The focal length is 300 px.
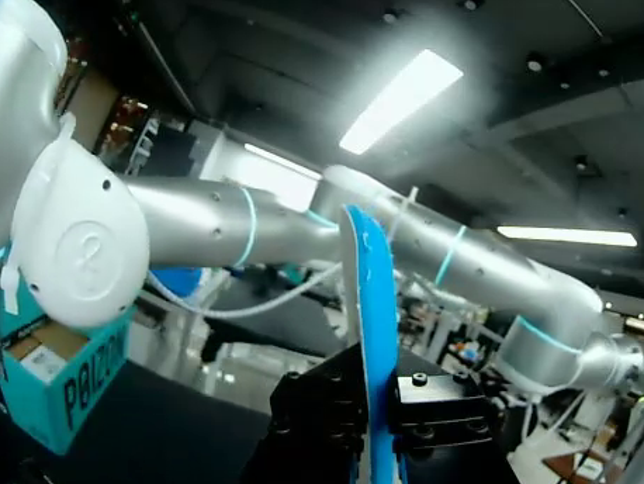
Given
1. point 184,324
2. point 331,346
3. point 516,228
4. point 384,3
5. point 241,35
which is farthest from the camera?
point 516,228

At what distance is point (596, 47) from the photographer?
102.6 cm

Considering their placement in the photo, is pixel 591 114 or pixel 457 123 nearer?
pixel 591 114

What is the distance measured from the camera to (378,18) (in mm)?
1959

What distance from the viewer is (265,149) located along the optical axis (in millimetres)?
4927

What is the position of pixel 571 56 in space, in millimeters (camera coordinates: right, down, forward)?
(1732, -1400, 1268)

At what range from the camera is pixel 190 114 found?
15.694 feet

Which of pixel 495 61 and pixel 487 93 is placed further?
pixel 487 93

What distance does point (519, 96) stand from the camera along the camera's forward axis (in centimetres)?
198.3

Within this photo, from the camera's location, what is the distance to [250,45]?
290.8cm

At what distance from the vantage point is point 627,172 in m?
1.814

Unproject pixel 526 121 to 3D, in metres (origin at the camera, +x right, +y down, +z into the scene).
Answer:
(1.687, -1.049, 1.936)

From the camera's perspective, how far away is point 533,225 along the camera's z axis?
392.8 cm

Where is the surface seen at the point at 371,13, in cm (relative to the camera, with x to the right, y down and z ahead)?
(31.5, -190.9, 192.5)

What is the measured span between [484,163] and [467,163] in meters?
0.250

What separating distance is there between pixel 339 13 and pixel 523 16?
5.022 feet

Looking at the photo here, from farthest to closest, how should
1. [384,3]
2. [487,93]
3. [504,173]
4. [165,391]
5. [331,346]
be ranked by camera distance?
[504,173], [487,93], [384,3], [331,346], [165,391]

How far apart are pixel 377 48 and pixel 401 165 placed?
2.100 m

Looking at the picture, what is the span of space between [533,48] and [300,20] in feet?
6.838

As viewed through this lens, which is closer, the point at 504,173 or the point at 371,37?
the point at 371,37

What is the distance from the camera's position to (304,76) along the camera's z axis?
3182 mm

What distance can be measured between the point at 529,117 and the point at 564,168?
124.5 cm

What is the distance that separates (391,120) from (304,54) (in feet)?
4.261
